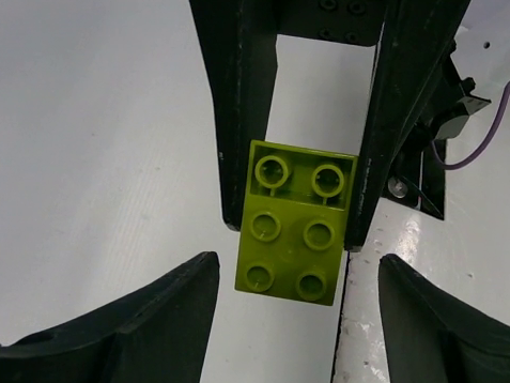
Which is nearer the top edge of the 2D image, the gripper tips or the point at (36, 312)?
The gripper tips
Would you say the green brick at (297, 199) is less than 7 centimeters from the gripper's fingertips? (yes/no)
Yes
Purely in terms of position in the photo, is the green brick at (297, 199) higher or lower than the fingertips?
Higher
